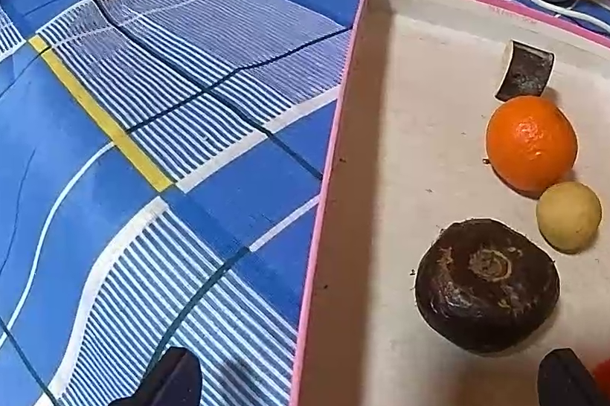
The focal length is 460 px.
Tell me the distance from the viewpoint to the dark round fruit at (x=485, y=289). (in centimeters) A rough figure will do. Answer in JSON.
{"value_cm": 12}
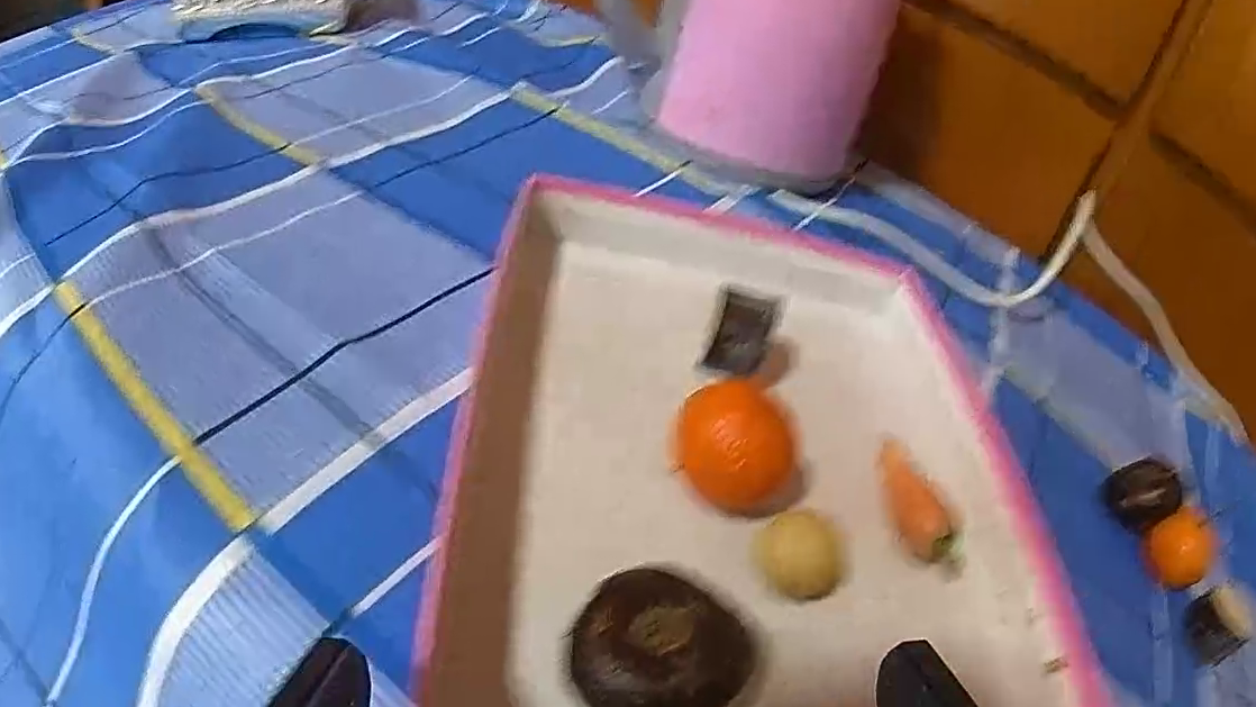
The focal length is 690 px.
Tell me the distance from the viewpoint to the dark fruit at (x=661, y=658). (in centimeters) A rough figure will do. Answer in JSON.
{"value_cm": 15}
